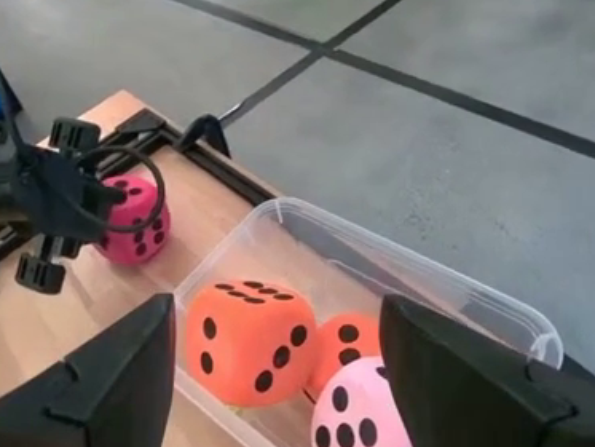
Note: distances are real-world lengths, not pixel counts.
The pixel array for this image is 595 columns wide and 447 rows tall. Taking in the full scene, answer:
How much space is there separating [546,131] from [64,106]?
2069 millimetres

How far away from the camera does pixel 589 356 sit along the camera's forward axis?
4.523 ft

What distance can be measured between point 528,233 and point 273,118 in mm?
1046

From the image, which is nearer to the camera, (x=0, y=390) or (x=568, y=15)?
(x=0, y=390)

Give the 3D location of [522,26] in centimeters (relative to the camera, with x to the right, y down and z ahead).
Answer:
(95.4, -84.4, 234.6)

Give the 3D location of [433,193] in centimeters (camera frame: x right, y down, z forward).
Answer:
(44.2, -9.7, 178.2)

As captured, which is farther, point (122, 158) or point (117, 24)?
point (117, 24)

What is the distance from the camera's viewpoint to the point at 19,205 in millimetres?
410

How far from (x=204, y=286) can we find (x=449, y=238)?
1.349 metres

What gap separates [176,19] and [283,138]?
1260mm

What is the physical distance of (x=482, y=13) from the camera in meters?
2.453

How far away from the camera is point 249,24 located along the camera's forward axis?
8.798ft

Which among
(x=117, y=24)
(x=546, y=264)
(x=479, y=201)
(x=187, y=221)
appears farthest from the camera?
(x=117, y=24)

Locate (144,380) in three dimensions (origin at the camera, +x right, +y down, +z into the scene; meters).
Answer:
(-0.024, 0.024, 0.077)

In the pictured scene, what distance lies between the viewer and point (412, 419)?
9.5 centimetres

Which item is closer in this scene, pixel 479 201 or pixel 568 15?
pixel 479 201

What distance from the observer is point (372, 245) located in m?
0.442

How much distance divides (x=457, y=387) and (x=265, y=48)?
258.1cm

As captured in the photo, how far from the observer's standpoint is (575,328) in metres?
1.432

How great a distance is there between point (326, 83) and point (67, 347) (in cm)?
188.8

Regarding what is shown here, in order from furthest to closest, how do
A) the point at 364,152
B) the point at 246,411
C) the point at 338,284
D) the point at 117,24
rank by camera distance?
the point at 117,24, the point at 364,152, the point at 338,284, the point at 246,411

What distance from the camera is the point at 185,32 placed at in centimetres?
271.5

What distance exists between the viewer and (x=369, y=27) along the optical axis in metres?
2.503
